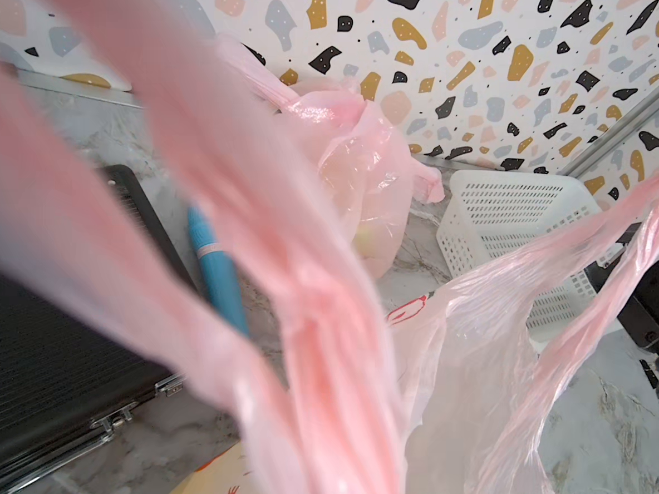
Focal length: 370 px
The scene depth at the spot at (353, 196) is 15.0 in.
From the spot at (280, 52) to the spot at (561, 13) it is 16.1 in.
In terms of distance to the camera, between the spot at (561, 13) and the spot at (134, 367) the larger belongs to the spot at (561, 13).
The spot at (280, 52) lies at roughly 20.8 in from the camera.
